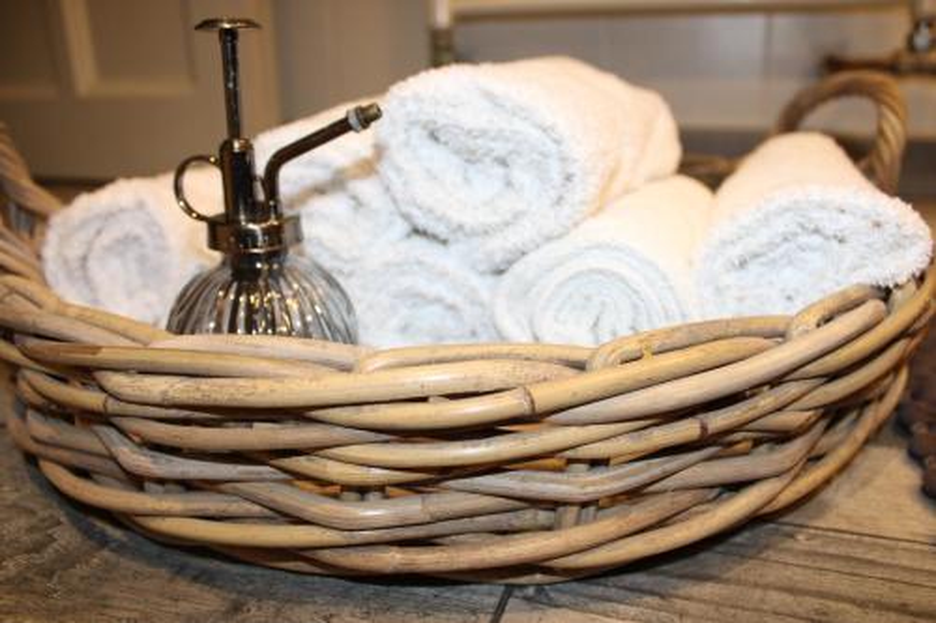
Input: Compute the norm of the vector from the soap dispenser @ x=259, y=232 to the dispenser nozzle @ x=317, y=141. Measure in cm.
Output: The straight-line distance between the soap dispenser @ x=259, y=232 and the dispenser nozzle @ x=317, y=141 is 5.2 centimeters.
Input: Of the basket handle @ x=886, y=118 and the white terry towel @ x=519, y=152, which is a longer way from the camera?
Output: Of the basket handle @ x=886, y=118 and the white terry towel @ x=519, y=152, the one farther from the camera is the basket handle.
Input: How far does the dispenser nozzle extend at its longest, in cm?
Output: Lengthwise, the dispenser nozzle comes in at around 6.2 centimeters.
